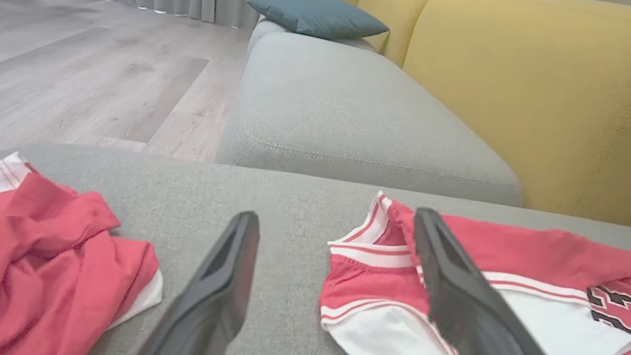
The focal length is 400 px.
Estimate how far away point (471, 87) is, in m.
1.061
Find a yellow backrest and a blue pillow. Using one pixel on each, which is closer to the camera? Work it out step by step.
Yellow backrest: at (584, 89), depth ≈ 68.6 cm
Blue pillow: at (317, 16), depth ≈ 160.1 cm
Comparison: 68.6 < 160.1
Answer: yellow backrest
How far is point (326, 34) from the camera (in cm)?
162.7
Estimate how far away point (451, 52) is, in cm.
122.0
